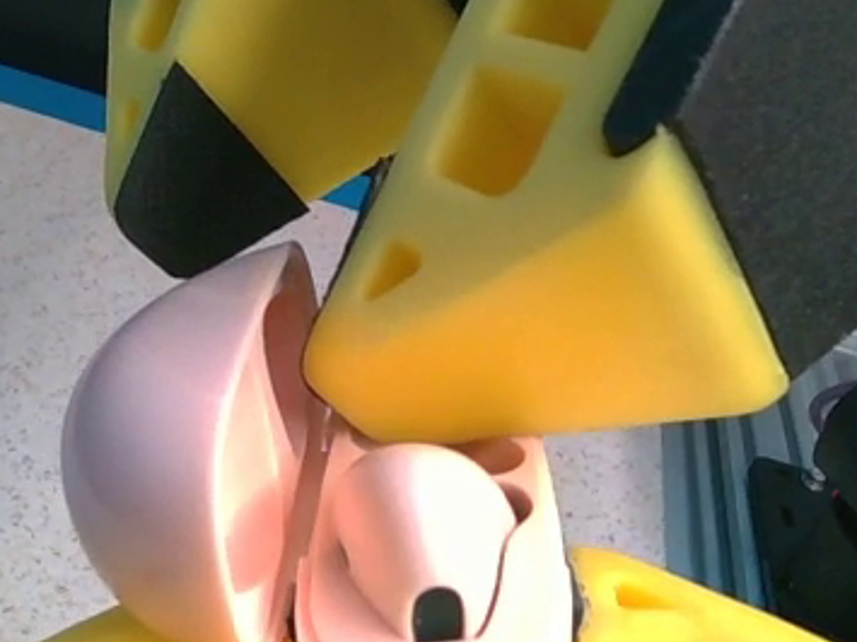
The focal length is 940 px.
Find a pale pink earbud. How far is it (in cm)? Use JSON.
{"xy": [423, 522], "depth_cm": 6.5}
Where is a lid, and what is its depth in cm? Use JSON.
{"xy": [194, 428], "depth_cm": 6.3}
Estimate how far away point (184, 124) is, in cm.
11.6
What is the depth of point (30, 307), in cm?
51.8
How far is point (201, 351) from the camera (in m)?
0.069
